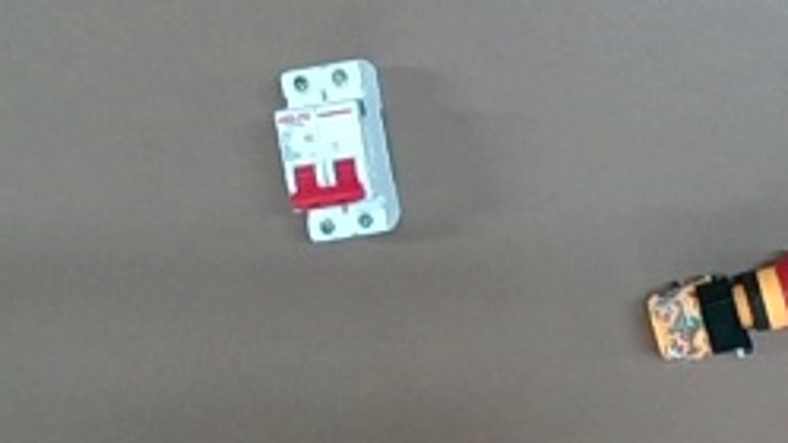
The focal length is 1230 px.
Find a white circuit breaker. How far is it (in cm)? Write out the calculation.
Pixel: (327, 124)
Opposite edges: (320, 65), (350, 236)
Span in pixels = √((350 - 320)² + (236 - 65)²) = 174 px
Physical span ≈ 7.7 cm
Distance = focal length · physical span / span in pixels = 1230 · 7.7 / 174 = 54.4 cm
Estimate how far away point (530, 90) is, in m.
0.581
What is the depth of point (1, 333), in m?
0.602
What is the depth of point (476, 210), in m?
0.590
